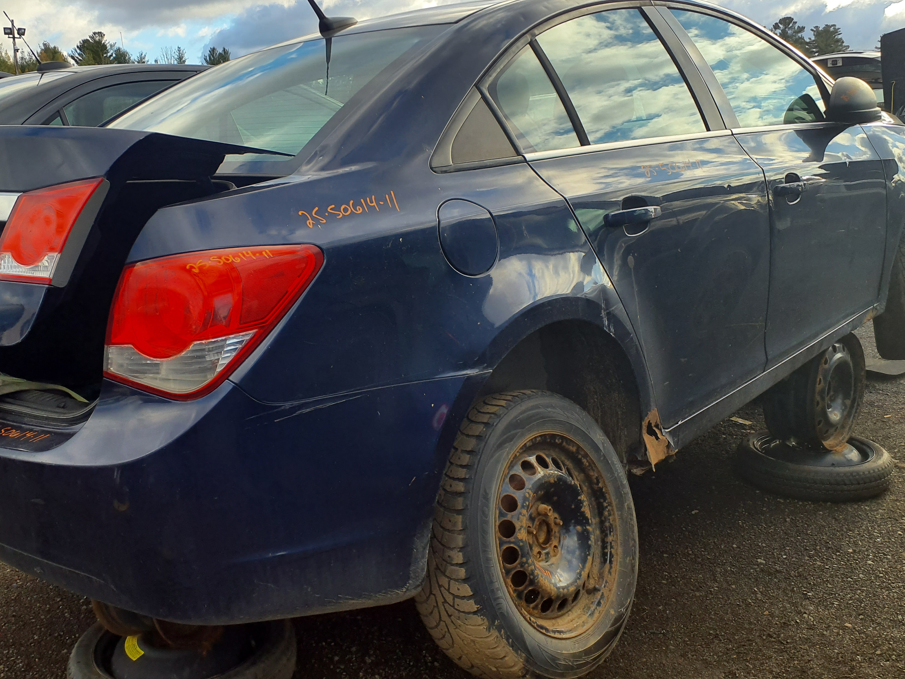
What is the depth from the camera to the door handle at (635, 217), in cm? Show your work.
Edges: (604, 221), (661, 212)
Actual span parallel to the image plane ≈ 13.6 cm
Span in the image = √((661 - 604)² + (221 - 212)²) = 58 px
Focal length ≈ 840 px
Depth = focal length · actual span / span in the image = 840 · 13.6 / 58 = 197.0 cm
